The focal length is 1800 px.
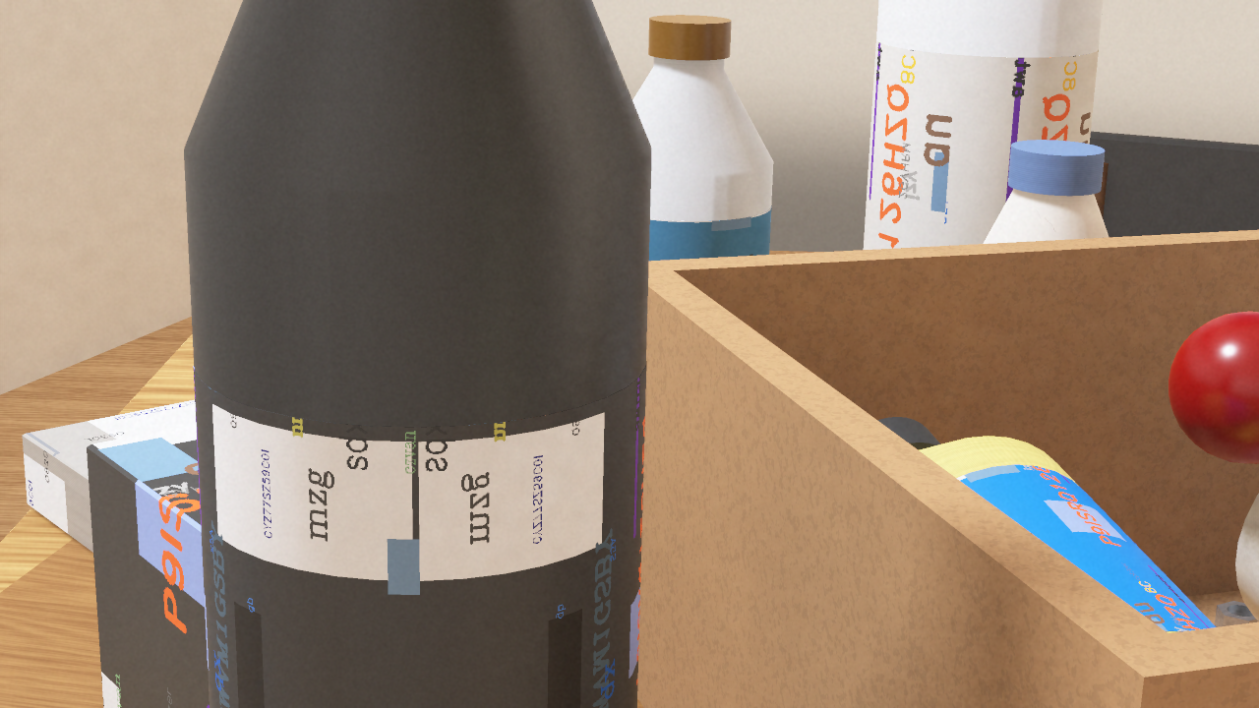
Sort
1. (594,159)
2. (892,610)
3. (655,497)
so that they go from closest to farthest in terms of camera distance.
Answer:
(594,159) < (892,610) < (655,497)

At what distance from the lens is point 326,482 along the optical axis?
27.3cm

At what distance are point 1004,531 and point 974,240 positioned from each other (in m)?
0.40

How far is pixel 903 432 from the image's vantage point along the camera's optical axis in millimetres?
454

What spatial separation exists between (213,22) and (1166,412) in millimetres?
3927

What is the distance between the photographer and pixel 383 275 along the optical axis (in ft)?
0.86

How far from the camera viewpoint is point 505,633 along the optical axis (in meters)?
0.28

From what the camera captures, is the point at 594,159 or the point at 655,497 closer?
the point at 594,159

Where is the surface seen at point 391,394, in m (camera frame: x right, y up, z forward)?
(-0.035, -0.006, 0.268)

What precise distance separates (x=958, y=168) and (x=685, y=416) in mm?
285

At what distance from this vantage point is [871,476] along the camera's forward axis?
34.7 cm

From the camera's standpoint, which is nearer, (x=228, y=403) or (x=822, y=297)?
(x=228, y=403)

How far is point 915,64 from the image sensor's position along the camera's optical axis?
0.70 m

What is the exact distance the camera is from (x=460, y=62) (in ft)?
0.86

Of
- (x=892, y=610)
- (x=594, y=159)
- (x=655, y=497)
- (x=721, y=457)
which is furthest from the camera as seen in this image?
(x=655, y=497)

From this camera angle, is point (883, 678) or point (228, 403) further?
point (883, 678)

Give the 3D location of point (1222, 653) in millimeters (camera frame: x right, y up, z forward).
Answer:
(89, -45, 269)

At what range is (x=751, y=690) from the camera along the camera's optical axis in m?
0.42

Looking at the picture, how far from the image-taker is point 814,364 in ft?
1.68

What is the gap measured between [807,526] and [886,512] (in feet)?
0.13

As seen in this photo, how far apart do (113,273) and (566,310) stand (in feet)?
12.75

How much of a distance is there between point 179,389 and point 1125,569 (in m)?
0.49

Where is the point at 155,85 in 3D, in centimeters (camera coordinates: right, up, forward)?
(-106.7, 60.6, 404.5)
